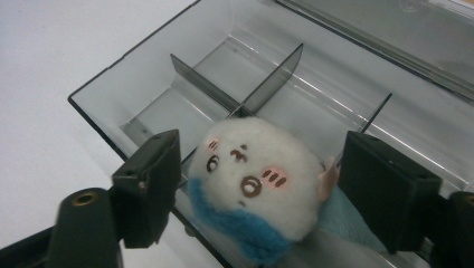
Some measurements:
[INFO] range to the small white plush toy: 3.6 inches
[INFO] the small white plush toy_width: 2.2 inches
